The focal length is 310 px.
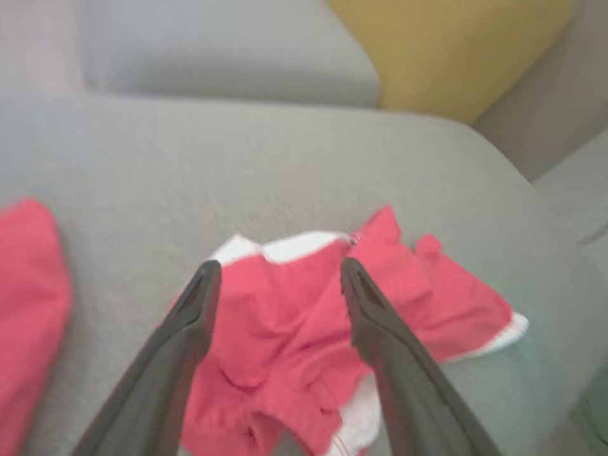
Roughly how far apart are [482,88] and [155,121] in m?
0.79

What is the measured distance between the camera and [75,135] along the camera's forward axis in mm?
254

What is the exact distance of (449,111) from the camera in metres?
0.80

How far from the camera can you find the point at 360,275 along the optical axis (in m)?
0.10

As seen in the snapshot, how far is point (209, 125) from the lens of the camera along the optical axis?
13.05 inches

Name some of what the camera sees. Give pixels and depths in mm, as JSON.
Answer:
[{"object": "garment", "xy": [285, 342], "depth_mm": 186}]

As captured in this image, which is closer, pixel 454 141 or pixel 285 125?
pixel 285 125

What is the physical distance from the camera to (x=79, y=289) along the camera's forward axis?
18.2cm

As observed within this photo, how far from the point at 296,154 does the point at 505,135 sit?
0.77 metres

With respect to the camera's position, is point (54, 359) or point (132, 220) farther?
point (132, 220)

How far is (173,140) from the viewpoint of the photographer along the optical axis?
0.966 ft

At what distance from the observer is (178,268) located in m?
0.22

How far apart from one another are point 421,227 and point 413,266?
0.447 feet

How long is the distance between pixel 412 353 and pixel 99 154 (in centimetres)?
28.4

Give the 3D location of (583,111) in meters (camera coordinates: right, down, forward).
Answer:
(0.650, -0.271, 0.750)

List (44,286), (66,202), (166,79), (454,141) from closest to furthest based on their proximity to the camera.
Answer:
(44,286) → (66,202) → (166,79) → (454,141)

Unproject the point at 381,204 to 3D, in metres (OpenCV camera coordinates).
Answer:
(0.088, -0.027, 0.364)

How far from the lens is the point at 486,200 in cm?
49.8
